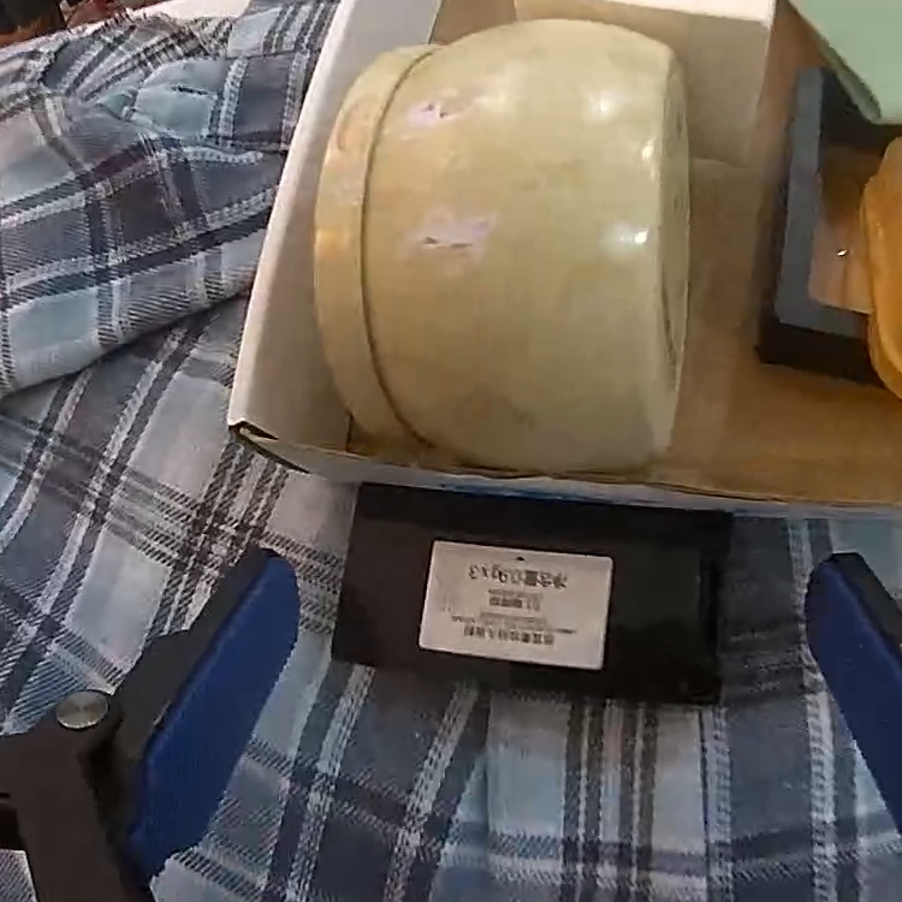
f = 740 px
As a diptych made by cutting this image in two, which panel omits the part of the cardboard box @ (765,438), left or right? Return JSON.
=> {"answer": "left"}
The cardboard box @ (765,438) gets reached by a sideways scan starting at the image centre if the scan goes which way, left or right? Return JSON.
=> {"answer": "right"}
